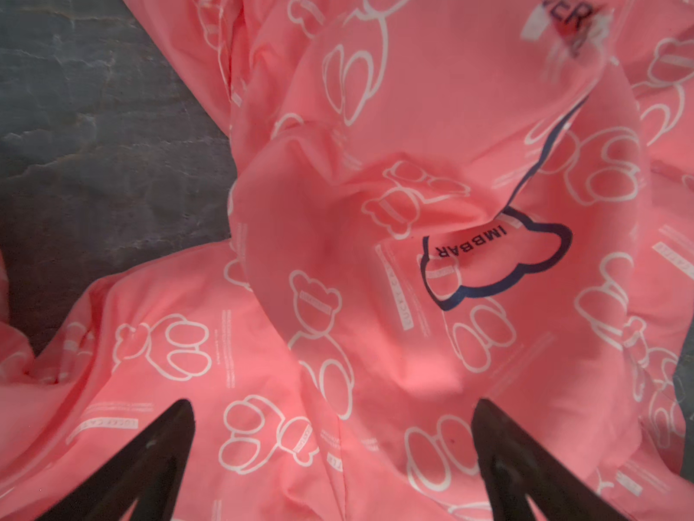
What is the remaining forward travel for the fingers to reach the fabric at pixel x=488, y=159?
Moving straight along its axis, the tool tip reaches the level of the fabric at pixel x=488, y=159 after 4.5 centimetres.
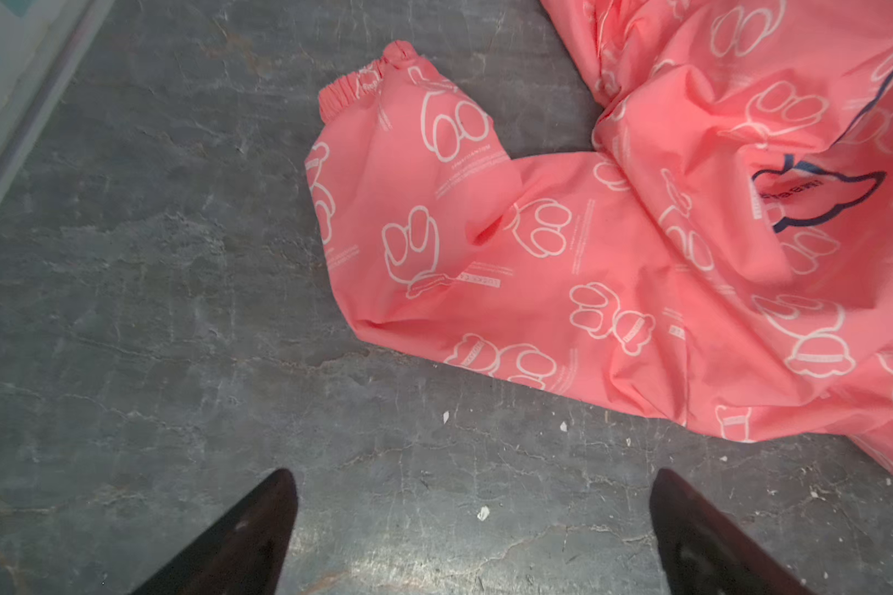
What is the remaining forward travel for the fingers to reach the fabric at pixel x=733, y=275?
Moving straight along its axis, the tool tip reaches the level of the fabric at pixel x=733, y=275 after 14.7 centimetres.
